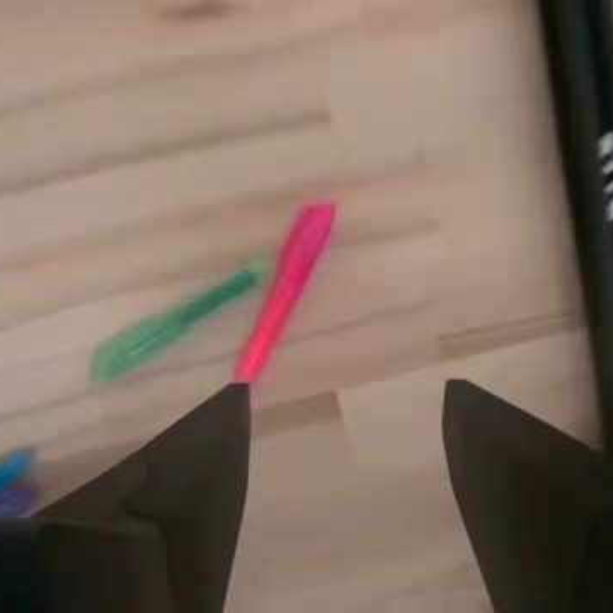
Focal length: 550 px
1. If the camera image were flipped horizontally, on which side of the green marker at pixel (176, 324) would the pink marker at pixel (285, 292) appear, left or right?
left
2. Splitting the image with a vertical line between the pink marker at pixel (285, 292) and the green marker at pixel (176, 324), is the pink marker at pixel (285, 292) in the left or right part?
right
